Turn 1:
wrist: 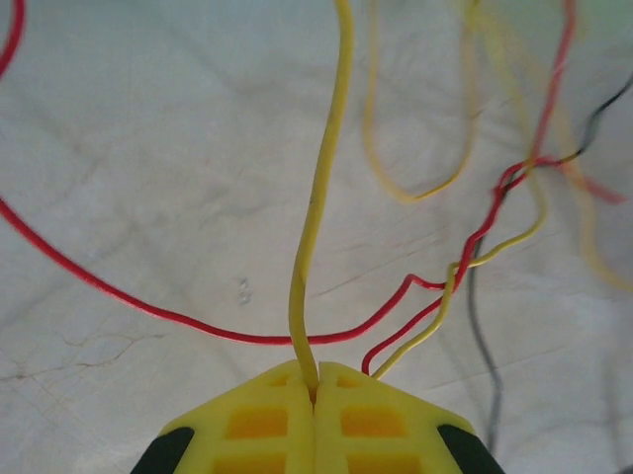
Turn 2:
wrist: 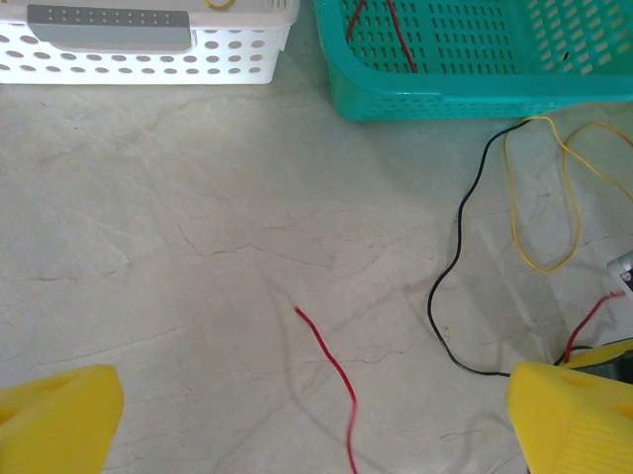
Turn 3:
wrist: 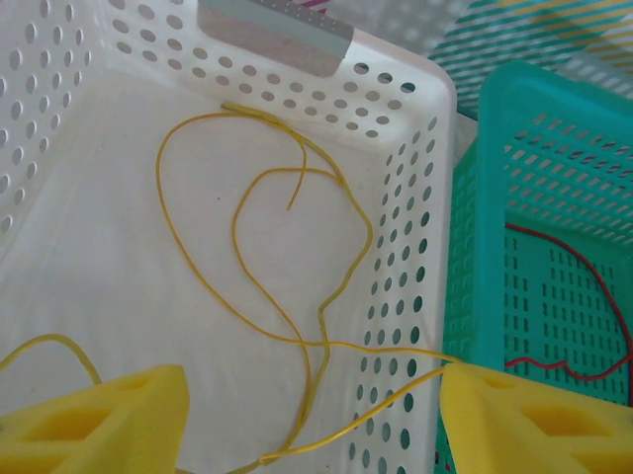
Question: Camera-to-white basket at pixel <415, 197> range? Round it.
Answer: 8 in

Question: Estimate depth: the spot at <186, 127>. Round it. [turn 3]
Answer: 10 in

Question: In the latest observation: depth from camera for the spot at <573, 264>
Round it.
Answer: 12 in

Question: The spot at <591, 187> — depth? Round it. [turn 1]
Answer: 10 in

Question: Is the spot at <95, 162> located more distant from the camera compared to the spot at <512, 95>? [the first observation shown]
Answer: Nope

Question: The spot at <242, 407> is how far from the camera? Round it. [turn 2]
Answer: 10 in

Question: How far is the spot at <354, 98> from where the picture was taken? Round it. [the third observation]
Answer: 9 in

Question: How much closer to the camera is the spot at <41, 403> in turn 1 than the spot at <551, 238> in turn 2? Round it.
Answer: 7 in

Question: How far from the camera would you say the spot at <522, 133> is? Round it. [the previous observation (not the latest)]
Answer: 14 in

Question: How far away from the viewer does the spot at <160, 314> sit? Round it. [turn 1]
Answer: 6 in

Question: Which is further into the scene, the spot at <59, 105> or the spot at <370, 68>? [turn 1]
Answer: The spot at <370, 68>

